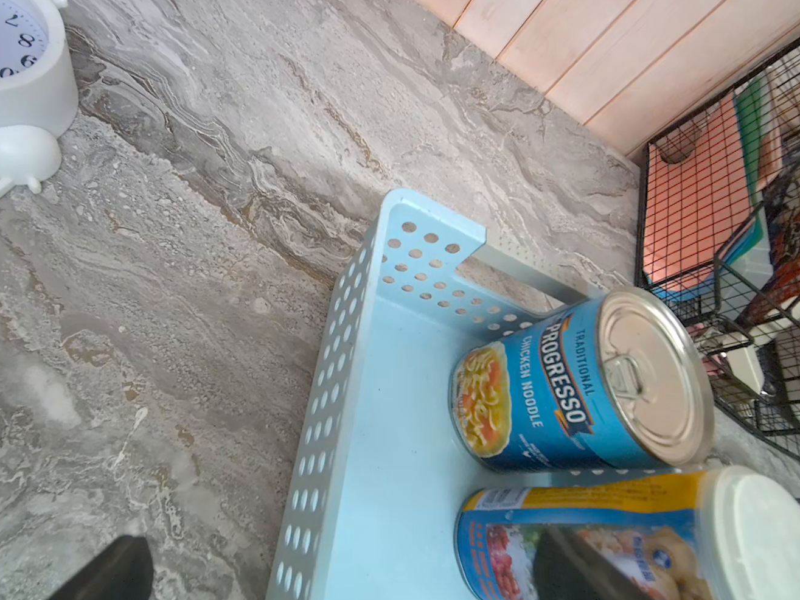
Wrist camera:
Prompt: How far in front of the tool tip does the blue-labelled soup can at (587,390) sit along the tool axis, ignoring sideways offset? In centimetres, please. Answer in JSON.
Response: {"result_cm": 9.2}

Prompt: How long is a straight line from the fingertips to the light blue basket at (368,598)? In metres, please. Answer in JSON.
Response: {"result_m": 0.151}

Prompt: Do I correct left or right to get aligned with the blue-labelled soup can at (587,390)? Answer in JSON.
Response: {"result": "right"}

